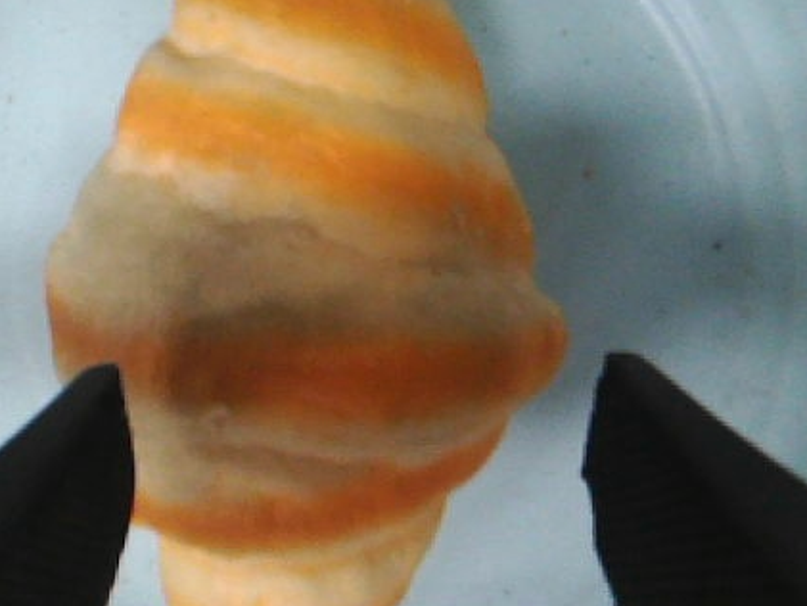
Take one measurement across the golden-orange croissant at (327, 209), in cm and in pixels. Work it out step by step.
Real size ≈ 7.5 cm
Endpoints: (48, 298), (500, 155)
Size in pixels = √((500 - 48)² + (298 - 155)²) = 474 px
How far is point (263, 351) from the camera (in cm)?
13.1
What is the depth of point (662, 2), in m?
0.185
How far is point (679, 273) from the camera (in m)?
0.190
